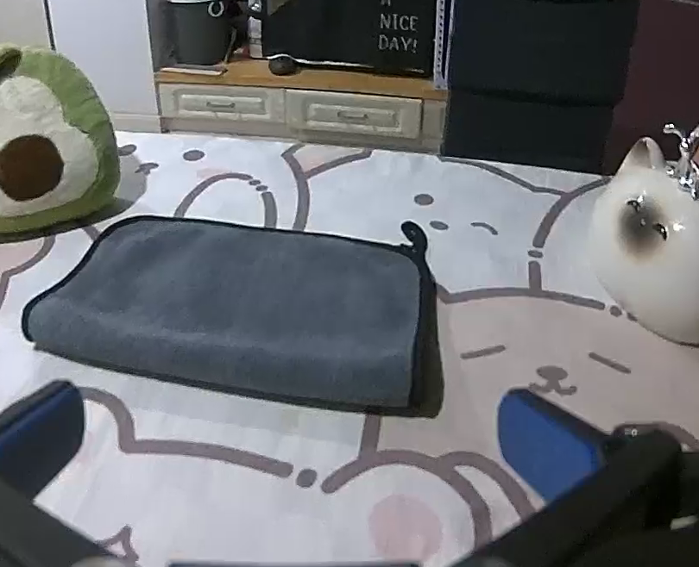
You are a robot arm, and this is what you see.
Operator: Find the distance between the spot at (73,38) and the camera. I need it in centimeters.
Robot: 215.9 cm
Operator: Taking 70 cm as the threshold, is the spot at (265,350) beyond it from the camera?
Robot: no
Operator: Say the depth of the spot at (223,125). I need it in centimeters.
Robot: 232.6 cm
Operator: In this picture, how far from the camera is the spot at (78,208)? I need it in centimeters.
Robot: 57.3 cm
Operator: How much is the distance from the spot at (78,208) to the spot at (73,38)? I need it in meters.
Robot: 1.970 m
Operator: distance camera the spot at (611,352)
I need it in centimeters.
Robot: 47.6 cm
